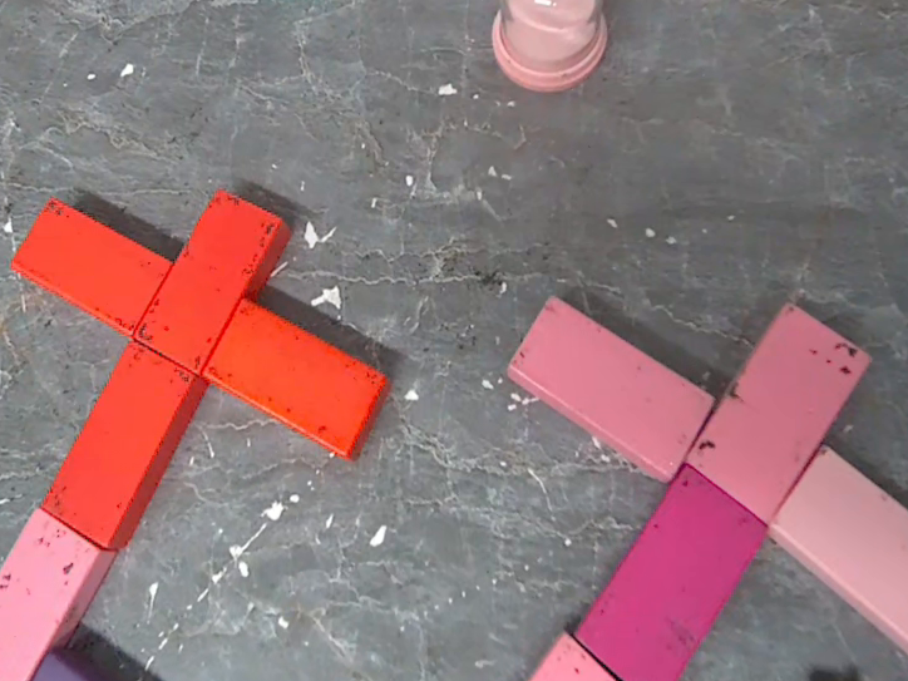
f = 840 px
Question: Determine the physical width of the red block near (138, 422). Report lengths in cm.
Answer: 3.3 centimeters.

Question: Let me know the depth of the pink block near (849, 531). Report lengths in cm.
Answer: 24.7 centimeters.

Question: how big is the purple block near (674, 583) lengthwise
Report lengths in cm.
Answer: 5.9 centimeters.

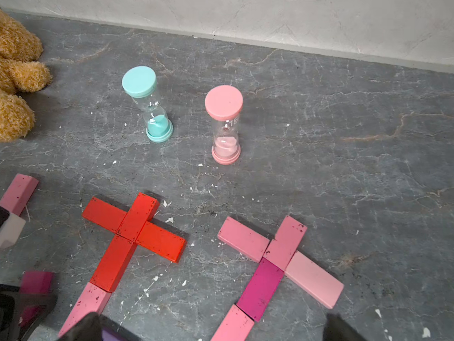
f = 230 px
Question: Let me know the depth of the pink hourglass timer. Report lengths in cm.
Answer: 26.6 centimeters.

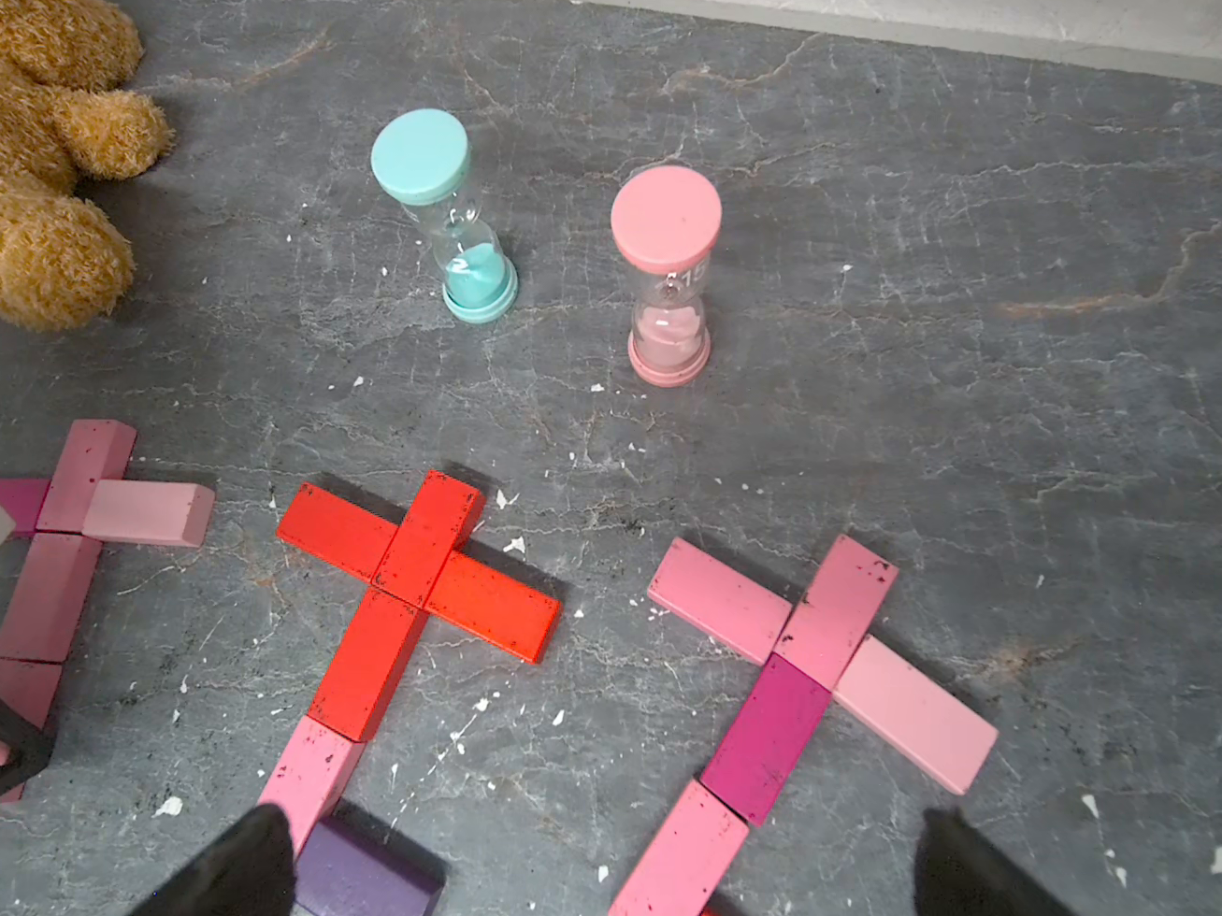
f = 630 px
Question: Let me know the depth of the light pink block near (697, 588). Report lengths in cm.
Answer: 28.7 centimeters.

